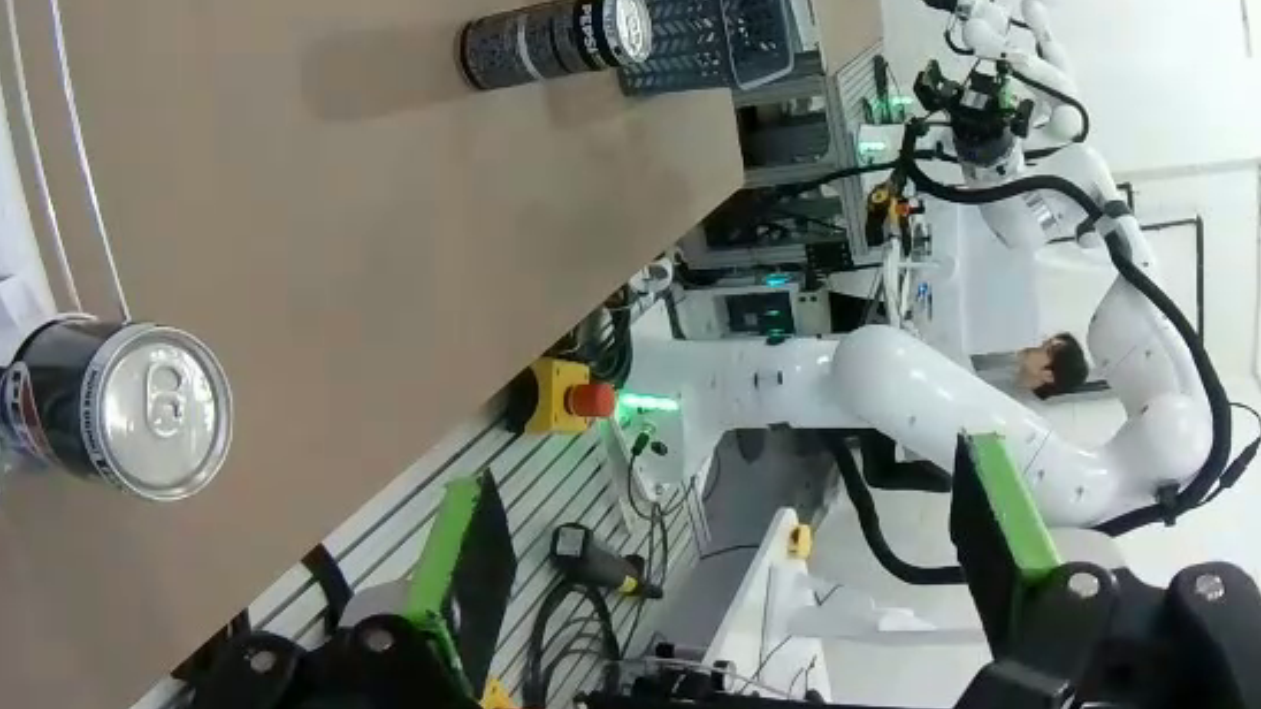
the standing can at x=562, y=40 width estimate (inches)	2.1
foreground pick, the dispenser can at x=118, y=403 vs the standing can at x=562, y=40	dispenser can
